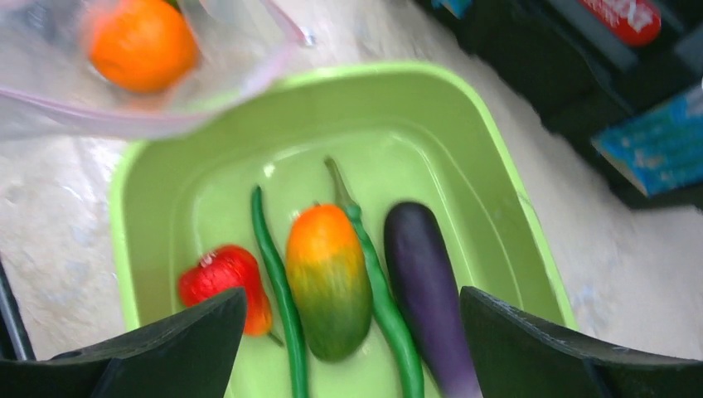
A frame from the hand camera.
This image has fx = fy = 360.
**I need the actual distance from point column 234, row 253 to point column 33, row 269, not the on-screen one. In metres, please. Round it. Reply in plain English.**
About 0.17 meters.

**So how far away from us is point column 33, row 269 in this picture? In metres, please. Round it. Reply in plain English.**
0.28 meters from the camera.

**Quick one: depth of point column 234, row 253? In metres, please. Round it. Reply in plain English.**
Its depth is about 0.26 meters.

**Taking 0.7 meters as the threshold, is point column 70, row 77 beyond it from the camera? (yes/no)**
no

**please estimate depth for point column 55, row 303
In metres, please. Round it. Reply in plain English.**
About 0.28 meters.

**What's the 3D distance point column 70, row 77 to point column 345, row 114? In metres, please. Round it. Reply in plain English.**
Around 0.24 meters, point to point.

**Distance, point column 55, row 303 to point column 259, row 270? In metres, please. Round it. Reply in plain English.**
About 0.16 meters, straight-line.

